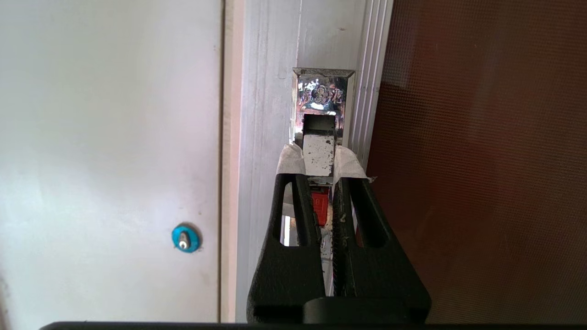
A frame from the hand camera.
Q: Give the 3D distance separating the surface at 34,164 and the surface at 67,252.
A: Roughly 154 millimeters.
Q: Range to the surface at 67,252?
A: The camera is 493 millimeters from the surface at 67,252.
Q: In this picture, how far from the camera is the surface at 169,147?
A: 413 millimeters from the camera.
